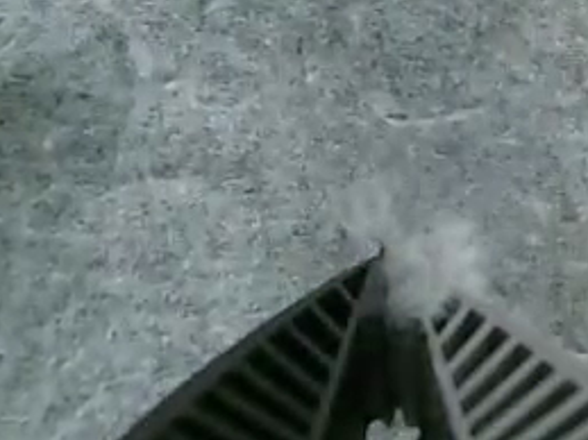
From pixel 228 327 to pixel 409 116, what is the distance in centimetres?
6.2

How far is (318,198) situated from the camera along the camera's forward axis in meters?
0.215

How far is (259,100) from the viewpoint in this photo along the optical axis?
219 millimetres

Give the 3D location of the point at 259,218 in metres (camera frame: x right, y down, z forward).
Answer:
(-0.007, 0.000, 0.211)

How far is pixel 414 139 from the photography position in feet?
0.735

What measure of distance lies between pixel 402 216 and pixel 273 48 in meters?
0.046

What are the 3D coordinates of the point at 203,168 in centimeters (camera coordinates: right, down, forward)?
(-1.8, -1.0, 21.1)

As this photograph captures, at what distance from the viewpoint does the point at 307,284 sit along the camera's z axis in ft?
0.683

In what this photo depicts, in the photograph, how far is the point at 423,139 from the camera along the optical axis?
224 mm

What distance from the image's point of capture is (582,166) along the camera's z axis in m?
0.231

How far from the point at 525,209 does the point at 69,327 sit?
0.320 ft

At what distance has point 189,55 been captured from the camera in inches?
8.62

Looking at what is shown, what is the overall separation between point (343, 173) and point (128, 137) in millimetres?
44

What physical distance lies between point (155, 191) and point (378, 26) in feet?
0.211

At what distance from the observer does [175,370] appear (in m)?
0.198

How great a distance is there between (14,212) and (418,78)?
0.089 metres

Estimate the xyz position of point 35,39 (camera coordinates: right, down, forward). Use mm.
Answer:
(-51, -36, 213)

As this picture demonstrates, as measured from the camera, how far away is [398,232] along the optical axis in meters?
0.216
